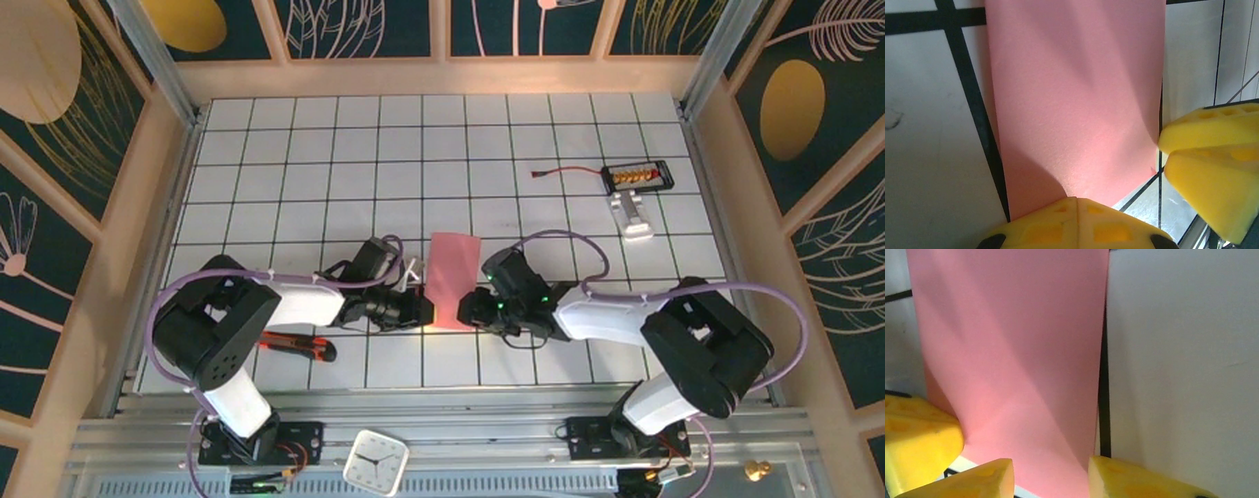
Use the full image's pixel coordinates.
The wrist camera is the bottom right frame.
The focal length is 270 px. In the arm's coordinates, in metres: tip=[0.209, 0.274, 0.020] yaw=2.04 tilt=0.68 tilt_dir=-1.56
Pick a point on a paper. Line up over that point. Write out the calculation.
Paper: at (1011, 331)
Where the gripper would land: (1065, 460)
Gap right in the image: about -0.023 m
Gap up in the image: about 0.049 m
Image right, in the arm's axes = (cos(yaw), sin(yaw)) = (cos(2.04), sin(2.04)) = (-0.452, 0.892)
Image up, in the arm's axes = (-sin(yaw), cos(yaw)) = (-0.892, -0.452)
Move = gap right * image right + gap up * image up = -0.023 * (-0.452, 0.892) + 0.049 * (-0.892, -0.452) = (-0.033, -0.043) m
Target = tip + move = (0.209, 0.274) + (-0.033, -0.043) = (0.176, 0.231) m
Distance to move = sqrt((-0.033)^2 + (-0.043)^2) = 0.054 m
Lined up already (within 0.02 m)? 0.054 >= 0.02, so no
